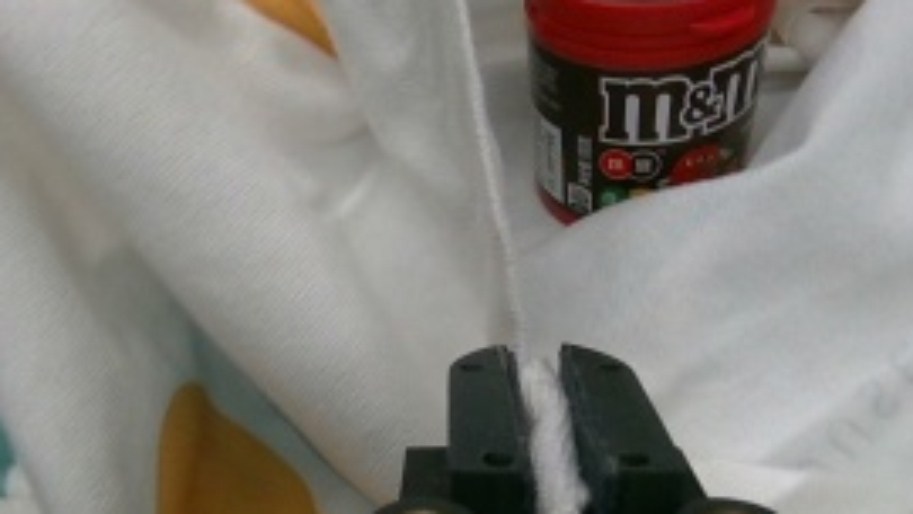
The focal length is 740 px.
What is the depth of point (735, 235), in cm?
16.3
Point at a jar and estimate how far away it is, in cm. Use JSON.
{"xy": [647, 79], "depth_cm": 17.7}
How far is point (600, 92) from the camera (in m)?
0.183
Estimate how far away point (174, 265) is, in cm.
13.2
